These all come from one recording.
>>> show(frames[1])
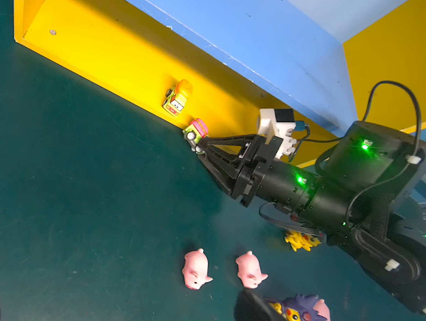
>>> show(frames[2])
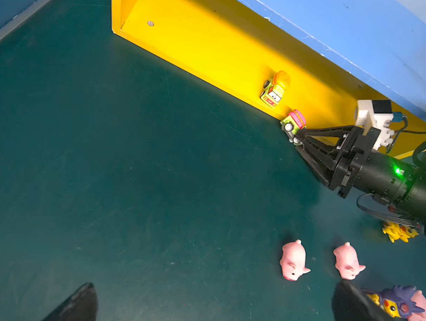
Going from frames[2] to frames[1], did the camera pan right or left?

Right.

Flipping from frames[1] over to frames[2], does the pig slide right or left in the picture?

Right.

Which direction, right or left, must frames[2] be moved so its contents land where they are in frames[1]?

Left.

